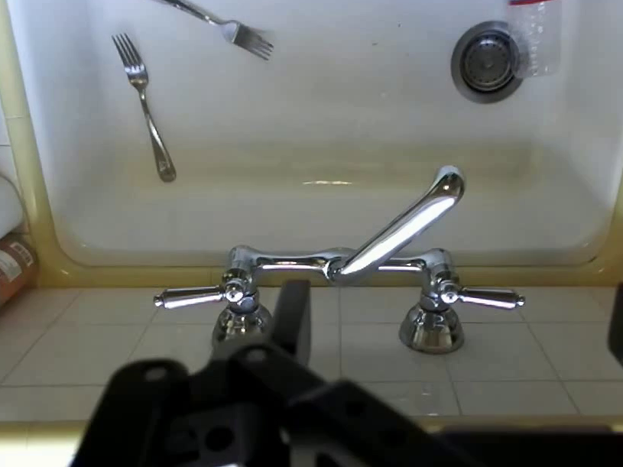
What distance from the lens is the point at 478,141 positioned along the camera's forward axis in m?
0.77

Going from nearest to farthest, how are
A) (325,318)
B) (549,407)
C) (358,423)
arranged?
(358,423), (549,407), (325,318)

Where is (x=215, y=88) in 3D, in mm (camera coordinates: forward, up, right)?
(744, 189, -123)

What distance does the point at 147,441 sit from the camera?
92 millimetres

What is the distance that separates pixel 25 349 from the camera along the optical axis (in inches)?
24.69

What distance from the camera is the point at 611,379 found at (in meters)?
0.53

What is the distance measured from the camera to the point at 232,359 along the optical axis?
11.6 cm

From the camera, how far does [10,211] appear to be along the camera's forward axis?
2.298ft

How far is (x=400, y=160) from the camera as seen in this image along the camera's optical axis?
78.0cm

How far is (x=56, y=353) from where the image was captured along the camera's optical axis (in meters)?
0.62

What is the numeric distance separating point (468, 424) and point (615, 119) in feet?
1.43

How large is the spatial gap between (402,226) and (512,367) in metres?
0.19

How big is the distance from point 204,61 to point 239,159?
0.13m

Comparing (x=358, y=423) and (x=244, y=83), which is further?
(x=244, y=83)

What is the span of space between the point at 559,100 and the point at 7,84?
691 mm

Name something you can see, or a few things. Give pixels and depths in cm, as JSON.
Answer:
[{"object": "sink", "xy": [332, 119], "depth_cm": 76.0}, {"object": "faucet", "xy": [394, 230], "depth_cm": 51.4}]

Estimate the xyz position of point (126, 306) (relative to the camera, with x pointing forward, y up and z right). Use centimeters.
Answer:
(70.3, -9.0, -22.5)

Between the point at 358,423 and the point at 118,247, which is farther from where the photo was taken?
the point at 118,247
